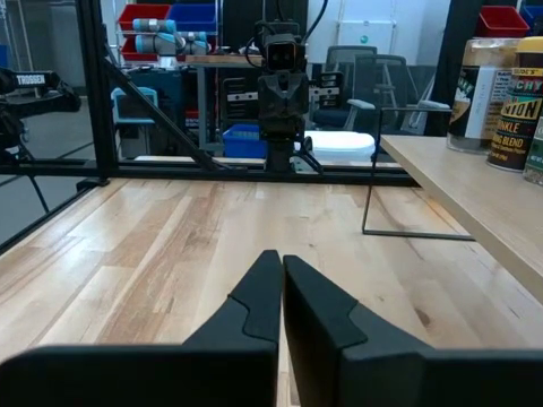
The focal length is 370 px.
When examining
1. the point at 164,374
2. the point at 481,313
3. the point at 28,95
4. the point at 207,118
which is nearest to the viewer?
the point at 164,374

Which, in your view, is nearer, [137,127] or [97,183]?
[97,183]

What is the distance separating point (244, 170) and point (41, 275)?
0.438 metres

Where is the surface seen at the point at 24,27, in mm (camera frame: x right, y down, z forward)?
(-2619, -1864, 3679)

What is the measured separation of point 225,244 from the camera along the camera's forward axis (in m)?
0.498

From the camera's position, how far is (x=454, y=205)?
265mm

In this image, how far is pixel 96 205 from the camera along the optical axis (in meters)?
0.612

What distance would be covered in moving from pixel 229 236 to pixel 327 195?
0.247 m

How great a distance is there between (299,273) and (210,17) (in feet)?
9.322

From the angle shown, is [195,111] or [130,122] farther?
[195,111]

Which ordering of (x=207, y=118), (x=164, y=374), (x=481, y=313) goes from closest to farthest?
1. (x=164, y=374)
2. (x=481, y=313)
3. (x=207, y=118)

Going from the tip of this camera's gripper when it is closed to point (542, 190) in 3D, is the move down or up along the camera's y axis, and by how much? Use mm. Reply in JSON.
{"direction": "up", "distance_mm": 29}

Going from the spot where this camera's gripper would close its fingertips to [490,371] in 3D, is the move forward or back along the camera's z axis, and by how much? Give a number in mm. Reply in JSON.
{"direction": "back", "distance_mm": 73}

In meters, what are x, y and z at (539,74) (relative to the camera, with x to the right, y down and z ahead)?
(0.215, -0.105, 0.309)

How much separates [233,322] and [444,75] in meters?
4.370

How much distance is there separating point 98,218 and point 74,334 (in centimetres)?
26.9

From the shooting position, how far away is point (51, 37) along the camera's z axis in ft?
12.590

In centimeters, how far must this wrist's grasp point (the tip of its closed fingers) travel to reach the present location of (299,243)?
40.4

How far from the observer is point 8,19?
359.8 centimetres

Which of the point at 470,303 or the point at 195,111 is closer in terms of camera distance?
the point at 470,303

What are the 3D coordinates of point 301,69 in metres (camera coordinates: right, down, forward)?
(0.046, -0.211, 0.580)

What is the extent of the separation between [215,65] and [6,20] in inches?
111.48

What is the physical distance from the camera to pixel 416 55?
167.95 inches

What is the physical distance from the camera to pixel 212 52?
2.582m

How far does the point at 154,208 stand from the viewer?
0.606 metres

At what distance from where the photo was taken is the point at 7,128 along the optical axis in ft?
2.358

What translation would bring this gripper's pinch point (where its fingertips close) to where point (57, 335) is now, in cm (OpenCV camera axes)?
(-20.1, 10.2, 21.2)
